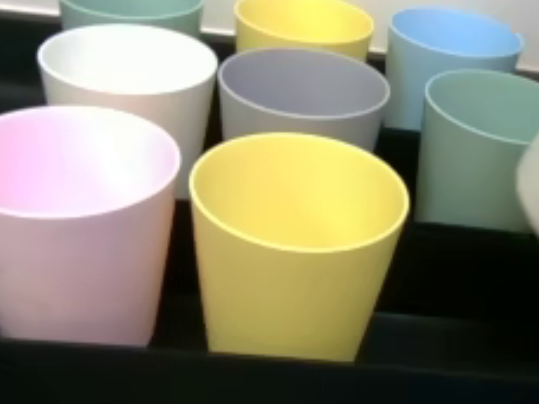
With fingers that open to 0.09 m, is the yellow cup seen at 299,197 too wide for the gripper to close around it? Return a boolean.
Answer: false
Which way along the image's horizontal axis does the tray seen at 471,353 need to go to meet the pink cup seen at 57,171? Reply with left or right.
Answer: left
The yellow cup seen at 299,197 stays put; if you carried the white plastic cup seen at 126,67 there, would you move it right or left across the image?
Answer: right
Which way in the image, up or down, should the robot move the yellow cup seen at 299,197 to put it at the tray seen at 471,353?
Answer: down
Image-space vertical direction needed to move the white plastic cup seen at 126,67 onto the pink cup seen at 57,171: up or down?
Answer: down
